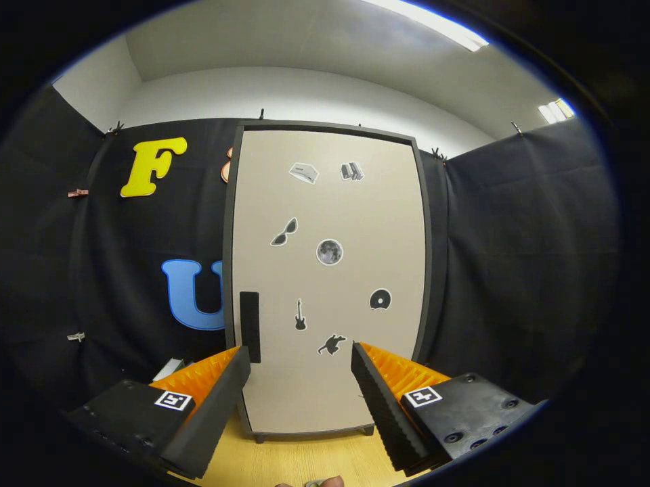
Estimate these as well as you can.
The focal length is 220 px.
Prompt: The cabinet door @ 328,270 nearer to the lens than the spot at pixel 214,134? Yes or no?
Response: yes

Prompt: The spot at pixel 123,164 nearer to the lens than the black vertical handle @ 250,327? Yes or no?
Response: no

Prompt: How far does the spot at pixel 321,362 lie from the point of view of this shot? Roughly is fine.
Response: approximately 31 cm

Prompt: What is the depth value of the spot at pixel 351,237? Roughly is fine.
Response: approximately 35 cm

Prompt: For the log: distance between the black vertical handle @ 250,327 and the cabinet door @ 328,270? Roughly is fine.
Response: approximately 16 cm

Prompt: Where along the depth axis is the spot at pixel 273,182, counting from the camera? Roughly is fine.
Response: approximately 33 cm

